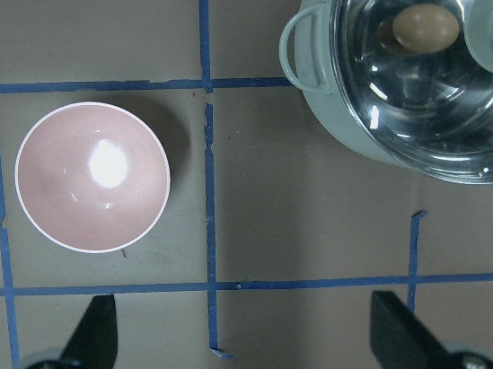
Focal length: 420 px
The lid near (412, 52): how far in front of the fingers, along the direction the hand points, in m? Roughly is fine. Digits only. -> 0.19
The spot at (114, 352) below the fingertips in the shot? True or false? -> True
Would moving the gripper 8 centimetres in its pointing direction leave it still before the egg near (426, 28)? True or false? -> True
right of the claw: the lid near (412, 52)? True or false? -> True
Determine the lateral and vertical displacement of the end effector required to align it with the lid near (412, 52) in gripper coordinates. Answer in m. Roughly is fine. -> right 0.15, up 0.12
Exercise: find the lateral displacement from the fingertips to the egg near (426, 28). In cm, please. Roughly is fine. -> right 15
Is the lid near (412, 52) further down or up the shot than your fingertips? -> Up
